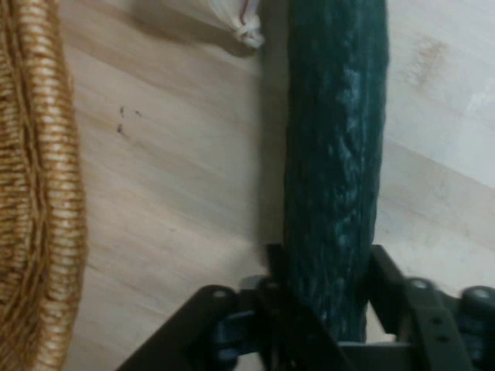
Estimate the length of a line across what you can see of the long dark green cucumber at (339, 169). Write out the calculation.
Actual size ~ 3.3 cm
Edge pixels: (286, 168), (379, 170)
Size in the image = sqrt((379 - 286)**2 + (170 - 168)**2) = 93 px
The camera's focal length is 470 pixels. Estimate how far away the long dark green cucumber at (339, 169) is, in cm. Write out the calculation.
Distance from the camera = focal length * actual size / size in the image = 470 * 3.3 / 93 = 16.7 cm
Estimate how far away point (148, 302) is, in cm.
21.6
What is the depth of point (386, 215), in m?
0.211
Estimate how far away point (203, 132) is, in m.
0.210
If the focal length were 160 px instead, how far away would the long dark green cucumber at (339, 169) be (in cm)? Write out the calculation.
Distance from the camera = focal length * actual size / size in the image = 160 * 3.3 / 93 = 5.7 cm
